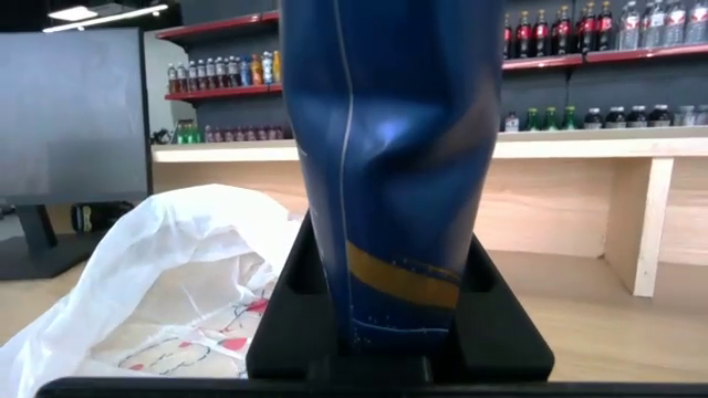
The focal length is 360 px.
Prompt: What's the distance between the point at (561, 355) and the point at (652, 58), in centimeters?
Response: About 192 centimeters.

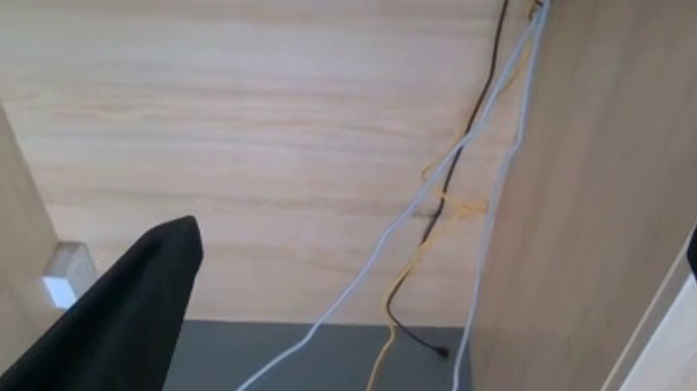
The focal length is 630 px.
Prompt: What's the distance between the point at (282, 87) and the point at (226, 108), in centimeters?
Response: About 9 centimeters.

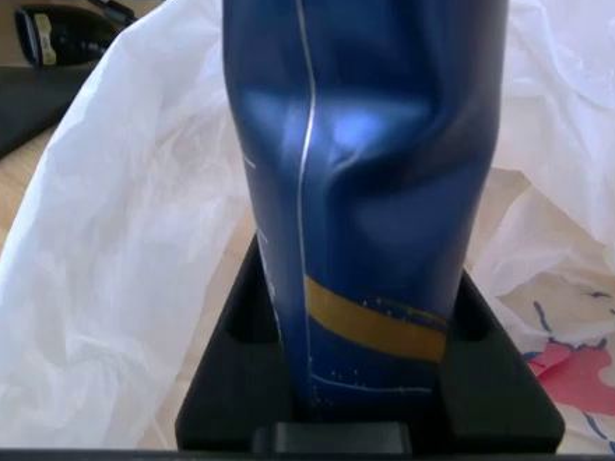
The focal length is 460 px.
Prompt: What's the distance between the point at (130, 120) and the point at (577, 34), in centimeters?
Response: About 14 centimeters.

